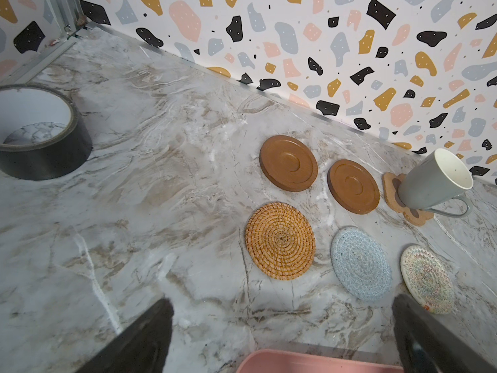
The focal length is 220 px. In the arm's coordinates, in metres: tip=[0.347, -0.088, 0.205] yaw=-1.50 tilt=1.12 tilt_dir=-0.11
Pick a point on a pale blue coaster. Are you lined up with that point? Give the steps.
Pale blue coaster: pixel (359, 262)
Where the gripper would land if lowered vertically: (215, 341)
Gap right in the picture ≈ 0.203 m
Gap up in the picture ≈ 0.098 m
Picture right, in the arm's axes = (cos(yaw), sin(yaw)) = (cos(-1.50), sin(-1.50)) = (0.071, -0.997)
Picture up, in the arm's axes = (-sin(yaw), cos(yaw)) = (0.997, 0.071)
Move = gap right * picture right + gap up * picture up = 0.203 * (0.071, -0.997) + 0.098 * (0.997, 0.071) = (0.112, -0.195) m
Target = tip + move = (0.347, -0.088) + (0.112, -0.195) = (0.459, -0.283) m
Distance to move = sqrt(0.112^2 + (-0.195)^2) = 0.225 m
Lined up (within 0.02 m)? 0.225 >= 0.02, so no
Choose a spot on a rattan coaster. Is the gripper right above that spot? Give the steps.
Rattan coaster: pixel (279, 235)
Where the gripper would land if lowered vertically: (215, 341)
Gap right in the picture ≈ 0.071 m
Gap up in the picture ≈ 0.122 m
Picture right, in the arm's axes = (cos(yaw), sin(yaw)) = (cos(-1.50), sin(-1.50)) = (0.071, -0.997)
Picture up, in the arm's axes = (-sin(yaw), cos(yaw)) = (0.997, 0.071)
Move = gap right * picture right + gap up * picture up = 0.071 * (0.071, -0.997) + 0.122 * (0.997, 0.071) = (0.127, -0.062) m
Target = tip + move = (0.347, -0.088) + (0.127, -0.062) = (0.474, -0.150) m
Distance to move = sqrt(0.127^2 + (-0.062)^2) = 0.141 m
Lined up (within 0.02 m)? 0.141 >= 0.02, so no
